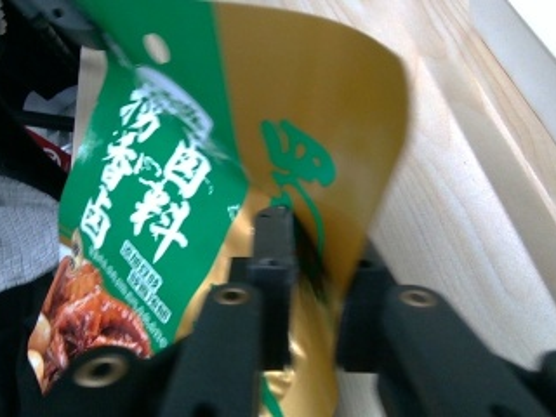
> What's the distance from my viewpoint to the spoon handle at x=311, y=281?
No spoon handle in this image
